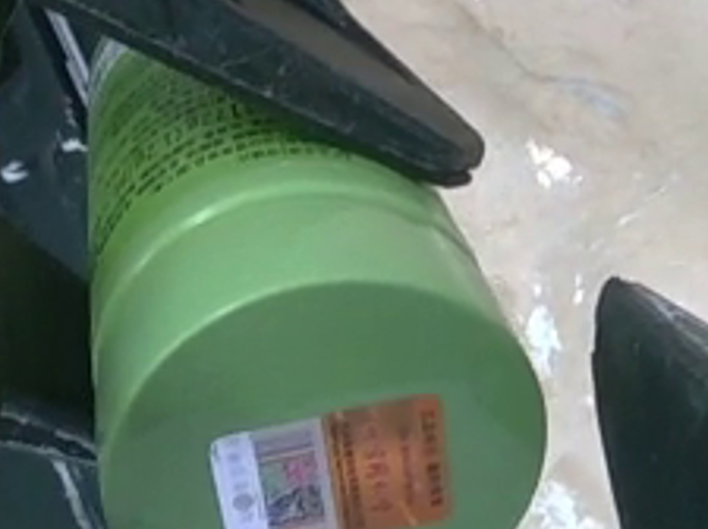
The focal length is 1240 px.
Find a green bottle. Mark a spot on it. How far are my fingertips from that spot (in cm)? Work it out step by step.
Where the fingertips would meet: at (293, 310), depth: about 14.9 cm
Green bottle: at (319, 385), depth: about 12.9 cm
Ahead = object depth - fingertip depth = 12.9 - 14.9 = -2.0 cm
Right of the fingertips: about 0.3 cm
Down from the fingertips: about 0.5 cm
Total distance = sqrt(ahead^2 + right^2 + down^2) = sqrt((-2.0)^2 + 0.3^2 + 0.5^2) = 2.1 cm
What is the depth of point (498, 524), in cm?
13.8
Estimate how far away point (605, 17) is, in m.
0.35
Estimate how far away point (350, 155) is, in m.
0.15
